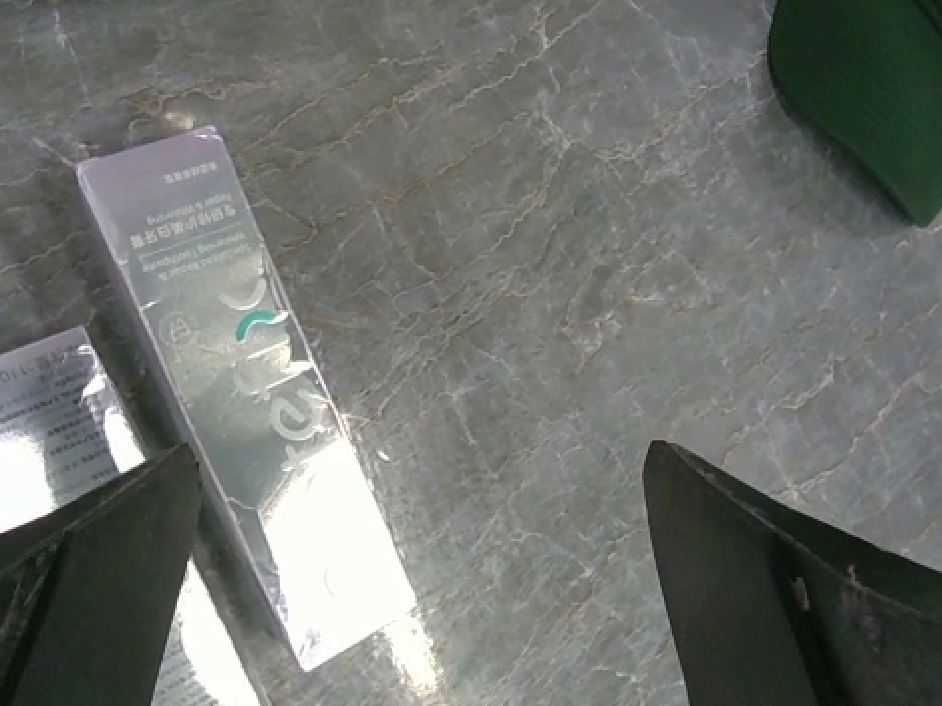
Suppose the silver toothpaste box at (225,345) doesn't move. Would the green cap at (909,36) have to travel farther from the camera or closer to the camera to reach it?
Closer
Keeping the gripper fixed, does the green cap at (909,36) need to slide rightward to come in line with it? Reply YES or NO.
NO
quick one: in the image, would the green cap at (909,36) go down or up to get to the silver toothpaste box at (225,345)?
Down
